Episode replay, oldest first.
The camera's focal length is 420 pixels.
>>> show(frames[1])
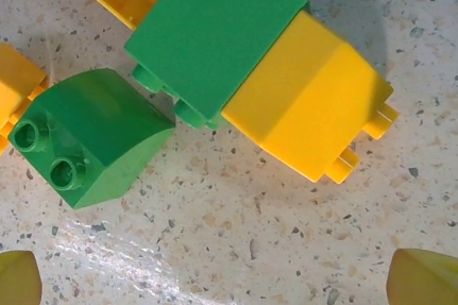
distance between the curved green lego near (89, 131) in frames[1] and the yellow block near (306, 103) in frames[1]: 6 cm
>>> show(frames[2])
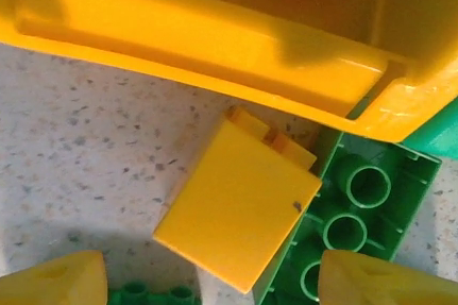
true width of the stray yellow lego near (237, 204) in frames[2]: 3 cm
